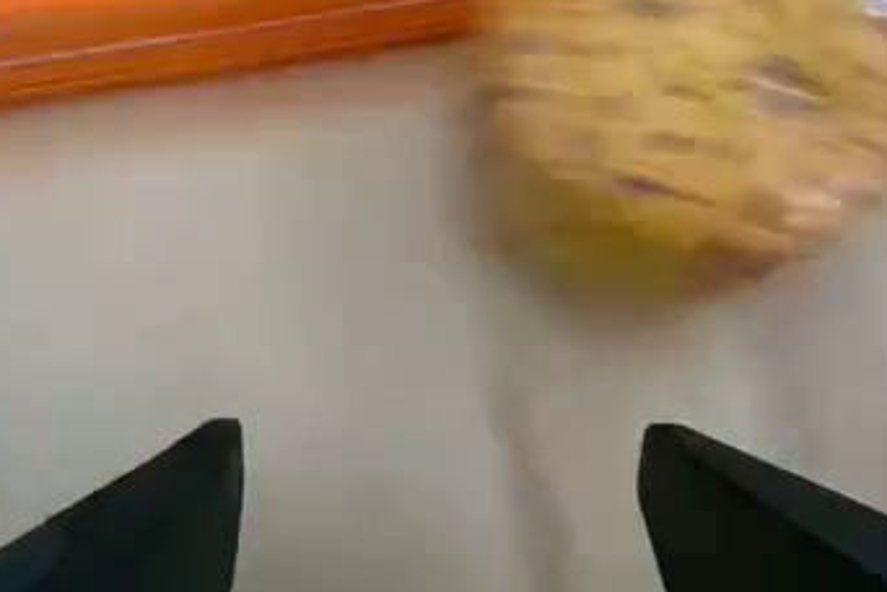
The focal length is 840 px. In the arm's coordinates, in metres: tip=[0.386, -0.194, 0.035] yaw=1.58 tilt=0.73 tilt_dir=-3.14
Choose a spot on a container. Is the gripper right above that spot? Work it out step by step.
Container: at (693, 84)
Going straight down, the gripper lands at: (411, 509)
Offset right in the image ≈ 0.044 m
Offset up in the image ≈ 0.060 m
Image right, in the arm's axes = (cos(yaw), sin(yaw)) = (cos(1.58), sin(1.58)) = (-0.009, 1.000)
Image up, in the arm's axes = (-sin(yaw), cos(yaw)) = (-1.000, -0.009)
Move = offset right · image right + offset up · image up = 0.044 · (-0.009, 1.000) + 0.060 · (-1.000, -0.009) = (-0.060, 0.043) m
Goal = tip + move = (0.386, -0.194) + (-0.060, 0.043) = (0.326, -0.151) m
Length of the move = √((-0.060)² + 0.043²) = 0.074 m
Lined up (within 0.02 m)? 0.074 ≥ 0.02, so no
